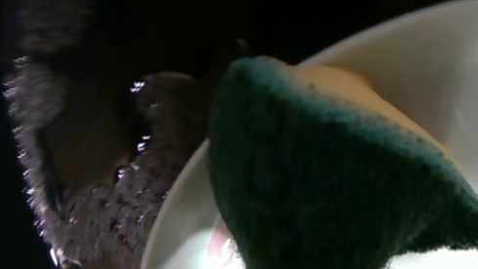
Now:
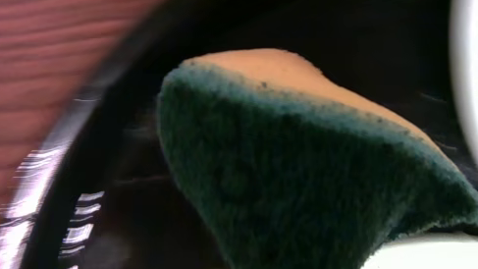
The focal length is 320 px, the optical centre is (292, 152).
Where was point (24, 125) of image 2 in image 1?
out of view
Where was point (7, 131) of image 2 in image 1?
out of view
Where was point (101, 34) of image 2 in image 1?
out of view
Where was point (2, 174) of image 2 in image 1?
out of view
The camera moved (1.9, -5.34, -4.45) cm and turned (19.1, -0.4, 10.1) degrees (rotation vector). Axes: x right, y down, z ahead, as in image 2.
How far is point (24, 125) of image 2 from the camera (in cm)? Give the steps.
Match in image 1: out of view, so can't triangulate
Depth: about 11.9 cm
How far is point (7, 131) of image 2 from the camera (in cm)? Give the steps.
Match in image 1: out of view, so can't triangulate
Depth: about 11.9 cm
